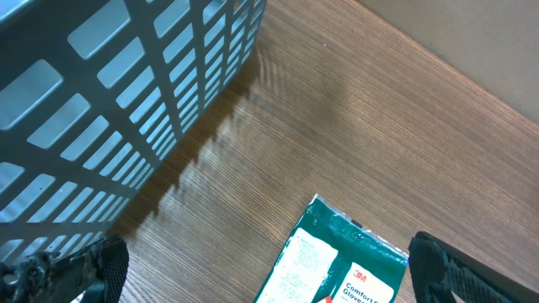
To reach the grey slatted basket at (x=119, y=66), the hand has to go left.
The grey slatted basket lies ahead of the gripper tips, along the gripper axis, by 0.061 m.
According to the wrist camera, the grey slatted basket sits relative to the claw's center line at 0.052 m up.
